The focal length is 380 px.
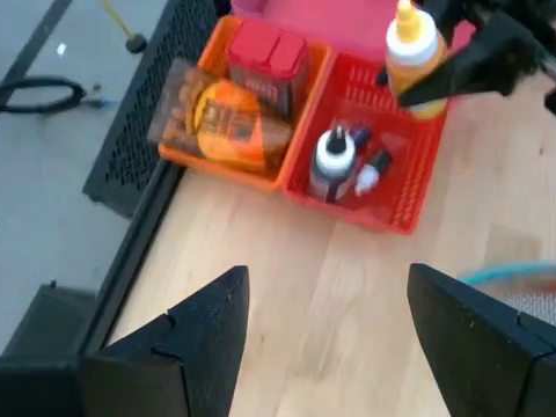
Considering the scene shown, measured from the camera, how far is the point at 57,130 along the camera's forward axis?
53.50 inches

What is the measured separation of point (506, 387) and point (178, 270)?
31.4 centimetres

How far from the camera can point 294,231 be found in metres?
0.353

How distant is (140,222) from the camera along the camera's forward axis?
13.59 inches

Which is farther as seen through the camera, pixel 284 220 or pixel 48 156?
pixel 48 156

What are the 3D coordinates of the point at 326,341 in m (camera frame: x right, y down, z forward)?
(0.042, 0.115, 0.322)

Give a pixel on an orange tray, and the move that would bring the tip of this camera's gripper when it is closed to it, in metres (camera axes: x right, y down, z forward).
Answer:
(191, 151), offset (-0.090, -0.071, 0.226)

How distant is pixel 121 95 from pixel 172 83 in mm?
1198

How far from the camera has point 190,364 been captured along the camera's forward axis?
0.062 meters

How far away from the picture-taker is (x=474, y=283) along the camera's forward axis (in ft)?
1.040

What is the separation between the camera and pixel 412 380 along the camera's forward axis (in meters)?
0.309

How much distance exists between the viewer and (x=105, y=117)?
1.361 metres

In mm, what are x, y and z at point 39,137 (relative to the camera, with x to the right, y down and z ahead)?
(-844, -252, 1355)

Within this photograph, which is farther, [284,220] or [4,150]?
[4,150]

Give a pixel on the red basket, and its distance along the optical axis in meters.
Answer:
[405,198], 0.328 meters

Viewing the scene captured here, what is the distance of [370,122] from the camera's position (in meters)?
0.379

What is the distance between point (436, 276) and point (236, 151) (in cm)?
26.4

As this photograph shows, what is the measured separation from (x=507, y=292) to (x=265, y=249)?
0.199 meters

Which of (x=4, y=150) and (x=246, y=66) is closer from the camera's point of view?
(x=246, y=66)
